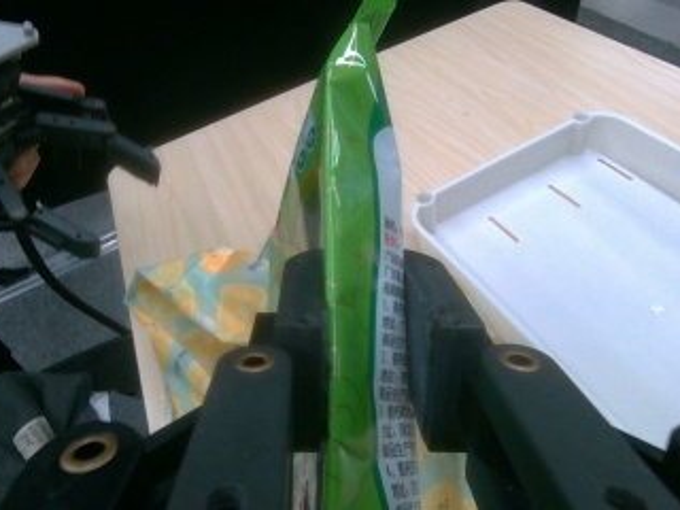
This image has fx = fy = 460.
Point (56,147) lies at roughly 0.305 m from the camera.
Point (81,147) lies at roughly 0.309 m from the camera.
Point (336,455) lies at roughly 0.076 m from the camera.
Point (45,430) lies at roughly 0.370 m from the camera.
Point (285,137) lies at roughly 0.533 m from the camera.
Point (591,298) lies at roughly 0.339 m from the camera.
